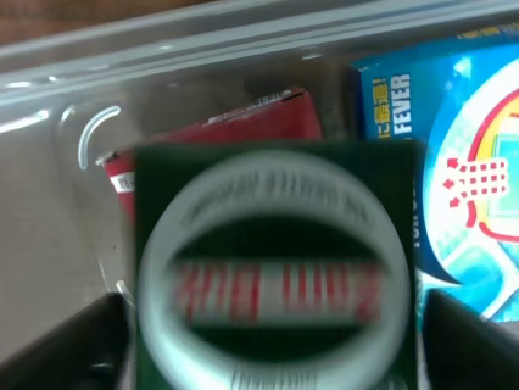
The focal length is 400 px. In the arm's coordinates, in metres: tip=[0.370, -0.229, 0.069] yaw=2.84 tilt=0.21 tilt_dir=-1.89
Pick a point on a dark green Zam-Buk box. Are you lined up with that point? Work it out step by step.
Dark green Zam-Buk box: at (275, 268)
Where the gripper would land: (263, 311)
Error right in the picture ≈ 0.003 m
Error up in the picture ≈ 0.017 m
Picture right, in the arm's axes = (cos(yaw), sin(yaw)) = (cos(2.84), sin(2.84)) = (-0.955, 0.297)
Picture up, in the arm's axes = (-sin(yaw), cos(yaw)) = (-0.297, -0.955)
Move = error right × picture right + error up × picture up = 0.003 × (-0.955, 0.297) + 0.017 × (-0.297, -0.955) = (-0.008, -0.015) m
Target = tip + move = (0.370, -0.229) + (-0.008, -0.015) = (0.362, -0.244) m
Length of the move = √((-0.008)² + (-0.015)²) = 0.017 m
Lined up (within 0.02 m)? 0.017 < 0.02, so yes
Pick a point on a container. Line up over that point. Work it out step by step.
Container: at (1, 250)
Where the gripper would land: (263, 311)
Error right in the picture ≈ -0.119 m
Error up in the picture ≈ -0.024 m, after correcting for the viewing angle (in raw pixels, the point is above the landing spot)
Picture right, in the arm's axes = (cos(yaw), sin(yaw)) = (cos(2.84), sin(2.84)) = (-0.955, 0.297)
Picture up, in the arm's axes = (-sin(yaw), cos(yaw)) = (-0.297, -0.955)
Move = error right × picture right + error up × picture up = -0.119 × (-0.955, 0.297) + (-0.024) × (-0.297, -0.955) = (0.121, -0.012) m
Target = tip + move = (0.370, -0.229) + (0.121, -0.012) = (0.491, -0.241) m
Length of the move = √(0.121² + (-0.012)²) = 0.122 m
Lined up before moving (within 0.02 m)? 0.122 ≥ 0.02, so no
